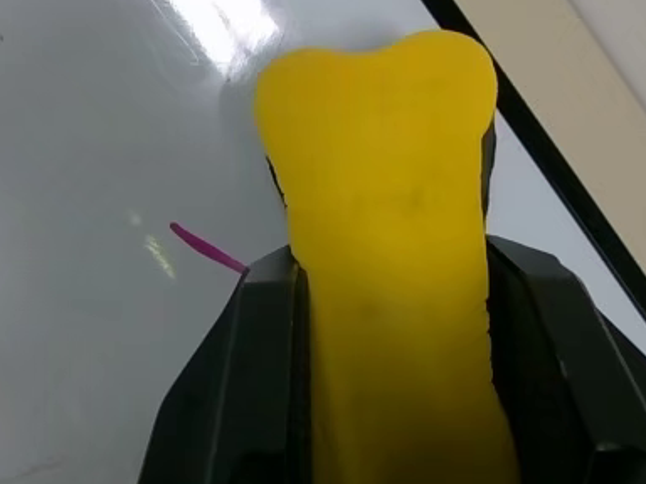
Prompt: What is the depth value of point x=402, y=345, in centimetres? Leave out the unit.
Response: 8.3

Prompt: Say how far the yellow eraser near x=381, y=138 is from point x=416, y=239. Give it in centimetres. Leave out the unit.
Response: 1.5

Prompt: Please report the distance between the lens and the yellow eraser near x=381, y=138. Give it in centimetres. Leave out the unit.
Response: 9.0

Prompt: Checking: how far is point x=416, y=239 from my camera right now, in centimetres? Leave out the unit.
Response: 8.5

Prompt: Where along the depth axis is point x=485, y=136, counting from the camera, in centimetres? Leave out the unit.
Response: 9.3

Prompt: Find the real distance, not the image one, between point x=402, y=345 and point x=307, y=409. Give it in centimetres. Leave out the unit.
Response: 1.6

Prompt: Estimate how far from the lens point x=307, y=409 is. Give it in centimetres. Leave out the unit.
Response: 7.3

